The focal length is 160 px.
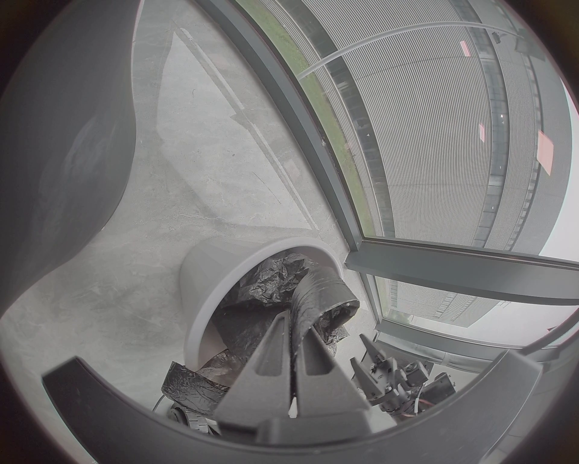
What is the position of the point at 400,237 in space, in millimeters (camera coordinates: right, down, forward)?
(508, 16, 626)

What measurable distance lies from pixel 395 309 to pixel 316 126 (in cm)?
162.0

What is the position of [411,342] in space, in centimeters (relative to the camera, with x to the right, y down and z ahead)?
(154.4, 138.2, 141.2)

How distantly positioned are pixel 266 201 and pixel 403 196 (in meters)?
0.495

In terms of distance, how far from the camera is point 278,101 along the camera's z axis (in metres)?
0.366

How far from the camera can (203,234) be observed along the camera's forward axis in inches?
11.93

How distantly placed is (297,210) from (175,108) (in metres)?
0.413

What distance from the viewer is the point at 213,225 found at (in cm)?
31.7

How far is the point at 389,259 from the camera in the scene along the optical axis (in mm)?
615

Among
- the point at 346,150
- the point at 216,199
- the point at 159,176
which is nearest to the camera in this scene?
the point at 159,176

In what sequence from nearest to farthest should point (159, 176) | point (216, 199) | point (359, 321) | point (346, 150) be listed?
1. point (159, 176)
2. point (216, 199)
3. point (346, 150)
4. point (359, 321)

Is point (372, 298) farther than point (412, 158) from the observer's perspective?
Yes

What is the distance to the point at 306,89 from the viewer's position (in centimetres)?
37.7

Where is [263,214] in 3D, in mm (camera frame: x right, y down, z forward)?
(-69, -50, 400)

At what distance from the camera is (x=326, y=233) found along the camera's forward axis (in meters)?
0.603

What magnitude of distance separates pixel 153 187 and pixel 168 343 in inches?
13.37

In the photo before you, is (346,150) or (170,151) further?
(346,150)

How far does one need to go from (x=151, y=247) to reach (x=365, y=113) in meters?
0.628

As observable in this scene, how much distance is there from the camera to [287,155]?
0.431m

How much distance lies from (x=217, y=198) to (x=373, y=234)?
704mm

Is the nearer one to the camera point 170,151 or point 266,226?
point 170,151

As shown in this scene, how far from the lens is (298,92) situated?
377 millimetres

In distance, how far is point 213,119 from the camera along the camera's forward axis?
0.913 feet
